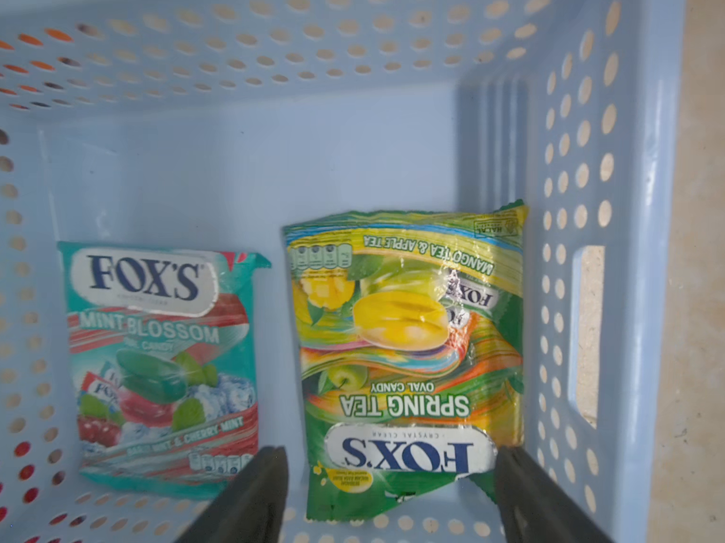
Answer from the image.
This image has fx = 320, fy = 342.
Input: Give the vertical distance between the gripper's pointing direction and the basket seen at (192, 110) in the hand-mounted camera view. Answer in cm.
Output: 8.3 cm up
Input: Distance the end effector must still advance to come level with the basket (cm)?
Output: 13.5 cm
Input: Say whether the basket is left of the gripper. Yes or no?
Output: Yes
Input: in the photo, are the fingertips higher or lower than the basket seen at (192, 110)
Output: Lower
